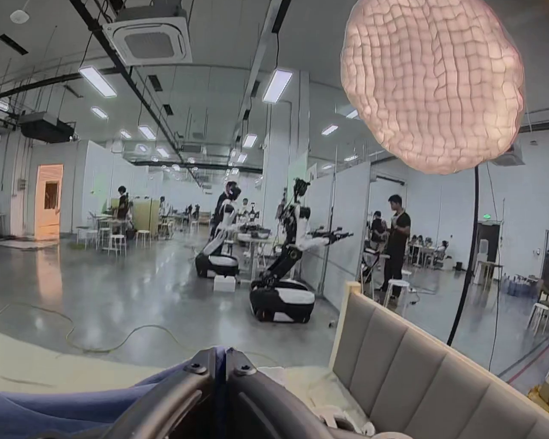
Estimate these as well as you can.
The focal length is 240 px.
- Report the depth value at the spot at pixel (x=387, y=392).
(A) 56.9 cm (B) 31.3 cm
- (A) 56.9 cm
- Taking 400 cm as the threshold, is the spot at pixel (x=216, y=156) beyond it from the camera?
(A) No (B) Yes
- (B) Yes
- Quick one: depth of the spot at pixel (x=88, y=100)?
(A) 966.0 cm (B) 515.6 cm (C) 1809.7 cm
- (B) 515.6 cm
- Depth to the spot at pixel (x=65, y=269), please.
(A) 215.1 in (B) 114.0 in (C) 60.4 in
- (B) 114.0 in
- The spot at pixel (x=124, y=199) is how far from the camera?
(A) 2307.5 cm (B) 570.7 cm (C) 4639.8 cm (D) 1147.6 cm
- (B) 570.7 cm
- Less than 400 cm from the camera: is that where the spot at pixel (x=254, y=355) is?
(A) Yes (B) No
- (A) Yes
